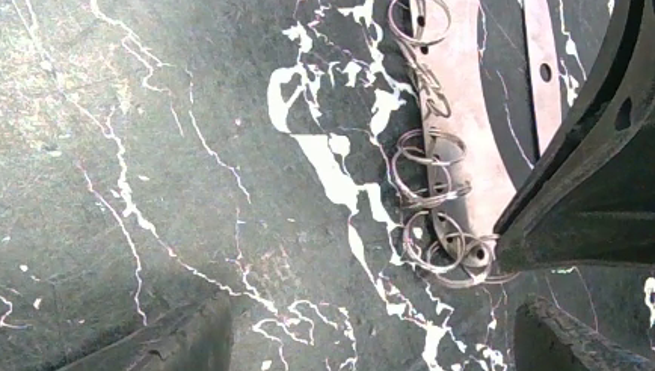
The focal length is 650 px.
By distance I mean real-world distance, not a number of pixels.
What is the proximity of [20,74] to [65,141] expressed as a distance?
19mm

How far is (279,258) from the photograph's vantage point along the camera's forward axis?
201 mm

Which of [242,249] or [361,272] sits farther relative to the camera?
[361,272]

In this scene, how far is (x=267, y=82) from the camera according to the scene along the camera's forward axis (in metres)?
0.205

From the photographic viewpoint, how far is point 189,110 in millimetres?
190

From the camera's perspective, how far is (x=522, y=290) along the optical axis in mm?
258

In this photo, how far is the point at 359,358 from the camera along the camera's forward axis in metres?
0.213

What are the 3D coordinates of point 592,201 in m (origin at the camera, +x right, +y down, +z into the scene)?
(0.079, 0.005, 0.190)

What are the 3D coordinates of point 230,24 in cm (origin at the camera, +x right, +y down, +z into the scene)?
(-2.8, -4.7, 20.0)

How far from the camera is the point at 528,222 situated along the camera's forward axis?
0.676 feet

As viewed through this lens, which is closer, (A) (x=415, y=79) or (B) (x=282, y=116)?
(B) (x=282, y=116)

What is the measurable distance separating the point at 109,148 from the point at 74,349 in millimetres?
52

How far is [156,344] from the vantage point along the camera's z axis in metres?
0.107

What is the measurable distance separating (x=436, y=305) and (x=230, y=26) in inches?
4.65

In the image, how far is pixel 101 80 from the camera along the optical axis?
7.01 inches

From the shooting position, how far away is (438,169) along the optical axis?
0.239 metres

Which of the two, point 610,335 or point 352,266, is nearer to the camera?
point 352,266

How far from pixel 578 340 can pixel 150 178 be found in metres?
0.121

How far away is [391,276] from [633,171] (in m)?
0.086

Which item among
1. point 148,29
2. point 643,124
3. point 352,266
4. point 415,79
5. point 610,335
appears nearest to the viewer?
point 643,124

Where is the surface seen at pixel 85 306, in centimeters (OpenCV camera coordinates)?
(-6.2, 3.1, 17.0)

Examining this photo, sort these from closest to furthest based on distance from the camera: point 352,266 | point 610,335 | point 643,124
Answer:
point 643,124, point 352,266, point 610,335

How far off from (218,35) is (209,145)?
1.29 inches
